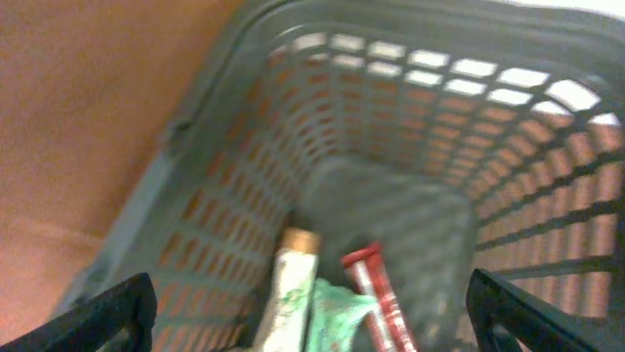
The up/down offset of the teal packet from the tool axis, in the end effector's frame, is 8.4 in down.
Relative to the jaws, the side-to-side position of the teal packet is 1.3 in to the right.
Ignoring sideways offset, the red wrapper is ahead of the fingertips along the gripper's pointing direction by 9.2 in.
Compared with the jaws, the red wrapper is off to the right.
